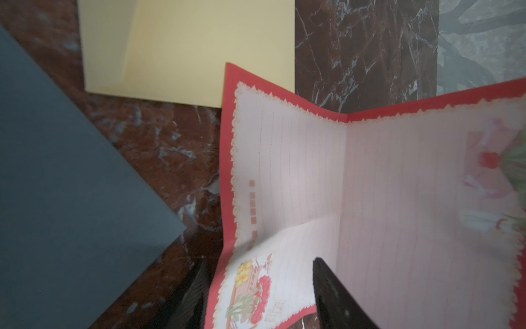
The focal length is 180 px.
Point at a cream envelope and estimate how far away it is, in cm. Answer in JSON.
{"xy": [159, 47], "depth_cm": 7.9}
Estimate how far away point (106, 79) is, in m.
0.068
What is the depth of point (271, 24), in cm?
11.6
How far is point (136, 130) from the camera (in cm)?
7.7
